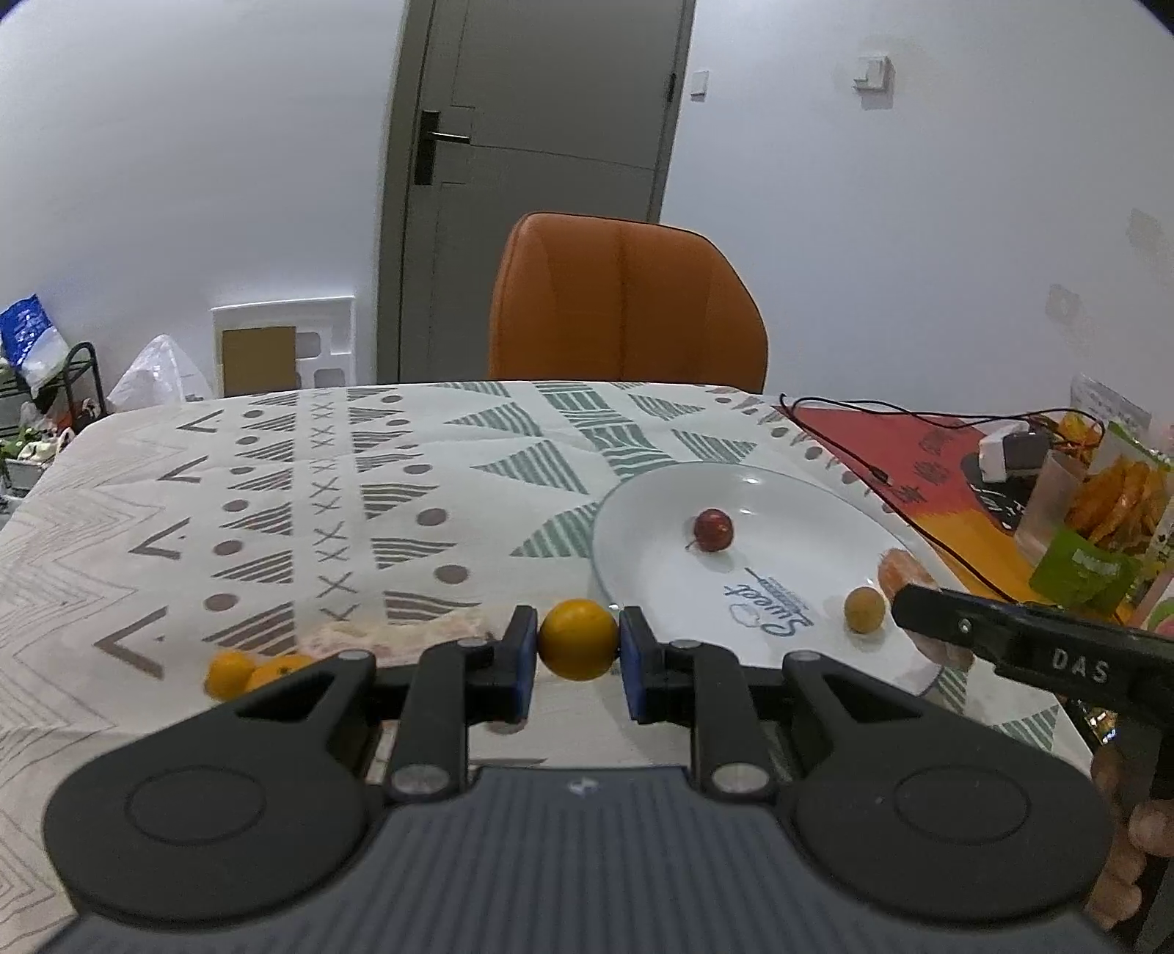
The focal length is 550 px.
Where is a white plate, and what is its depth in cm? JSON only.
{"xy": [793, 529], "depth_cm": 34.1}
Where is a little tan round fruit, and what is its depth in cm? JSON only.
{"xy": [863, 610], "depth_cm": 27.2}
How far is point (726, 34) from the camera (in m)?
1.146
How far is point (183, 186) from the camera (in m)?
1.073
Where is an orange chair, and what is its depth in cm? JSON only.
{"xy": [624, 301], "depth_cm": 81.2}
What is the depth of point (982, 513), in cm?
46.3
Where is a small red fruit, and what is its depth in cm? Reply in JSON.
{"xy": [714, 529], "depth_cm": 31.8}
